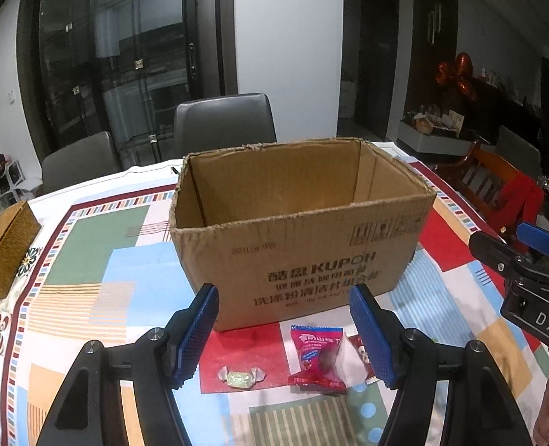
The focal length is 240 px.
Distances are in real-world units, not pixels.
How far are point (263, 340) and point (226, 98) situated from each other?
83.0cm

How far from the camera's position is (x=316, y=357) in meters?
0.193

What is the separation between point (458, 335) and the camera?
21.1 cm

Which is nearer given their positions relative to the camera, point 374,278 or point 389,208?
point 389,208

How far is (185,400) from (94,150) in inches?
31.74

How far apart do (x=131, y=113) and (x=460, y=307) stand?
67.24 inches

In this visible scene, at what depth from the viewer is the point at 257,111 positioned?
0.808m

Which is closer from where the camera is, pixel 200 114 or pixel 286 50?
pixel 200 114

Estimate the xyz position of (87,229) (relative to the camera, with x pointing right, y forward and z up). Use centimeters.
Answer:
(-40.2, 39.6, -1.3)

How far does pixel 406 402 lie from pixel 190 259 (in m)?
0.157

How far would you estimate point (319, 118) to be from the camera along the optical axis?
1317mm

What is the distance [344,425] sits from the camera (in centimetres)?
16.0

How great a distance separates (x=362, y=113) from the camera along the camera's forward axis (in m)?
3.012

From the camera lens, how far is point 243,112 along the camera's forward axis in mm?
804

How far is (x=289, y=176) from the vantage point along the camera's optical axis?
302 millimetres

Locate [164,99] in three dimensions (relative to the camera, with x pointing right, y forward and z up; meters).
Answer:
(-1.432, 2.541, 1.577)

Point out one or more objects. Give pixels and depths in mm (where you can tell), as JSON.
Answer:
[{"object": "woven box", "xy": [4, 251]}, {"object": "open cardboard box", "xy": [306, 249], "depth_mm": 182}, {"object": "red snack packet", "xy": [317, 354], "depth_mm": 196}, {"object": "smaller dark red packet", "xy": [363, 352]}, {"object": "silver-wrapped candy", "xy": [241, 376], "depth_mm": 200}]

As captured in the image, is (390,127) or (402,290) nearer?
(402,290)
